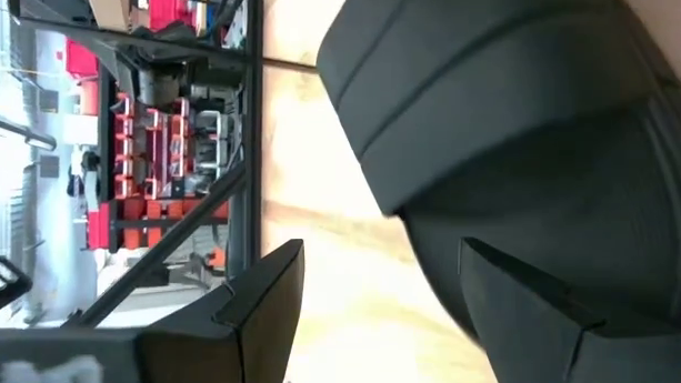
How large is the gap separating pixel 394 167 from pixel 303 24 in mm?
255

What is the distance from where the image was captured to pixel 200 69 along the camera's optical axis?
444 mm

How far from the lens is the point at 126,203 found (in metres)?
1.90

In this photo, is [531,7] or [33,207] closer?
[531,7]

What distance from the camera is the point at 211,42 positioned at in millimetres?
464

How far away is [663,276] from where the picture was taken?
0.09m

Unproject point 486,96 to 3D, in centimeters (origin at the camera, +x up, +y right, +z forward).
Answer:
(2.8, 4.2, 10.3)

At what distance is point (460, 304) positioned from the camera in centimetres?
13.7

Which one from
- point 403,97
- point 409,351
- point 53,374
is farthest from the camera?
point 409,351

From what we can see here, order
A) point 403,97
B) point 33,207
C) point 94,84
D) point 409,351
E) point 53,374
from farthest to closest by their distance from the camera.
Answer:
point 33,207 → point 94,84 → point 409,351 → point 403,97 → point 53,374

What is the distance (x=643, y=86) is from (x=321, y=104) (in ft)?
0.75

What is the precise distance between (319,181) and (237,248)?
21.5 cm

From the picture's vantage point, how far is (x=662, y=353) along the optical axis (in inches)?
1.72

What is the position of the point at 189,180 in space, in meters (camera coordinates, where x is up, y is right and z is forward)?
(0.057, -0.777, 1.854)

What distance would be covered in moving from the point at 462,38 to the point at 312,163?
216 millimetres

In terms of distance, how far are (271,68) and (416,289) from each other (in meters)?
0.33

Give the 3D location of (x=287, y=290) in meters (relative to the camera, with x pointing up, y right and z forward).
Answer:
(-0.023, -0.012, 0.084)

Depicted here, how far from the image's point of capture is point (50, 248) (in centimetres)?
374.3

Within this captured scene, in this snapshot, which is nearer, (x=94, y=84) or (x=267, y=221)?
(x=267, y=221)

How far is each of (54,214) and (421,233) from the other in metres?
4.63

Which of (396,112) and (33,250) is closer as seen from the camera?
(396,112)

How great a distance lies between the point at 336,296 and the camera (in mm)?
268

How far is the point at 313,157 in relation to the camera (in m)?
0.31
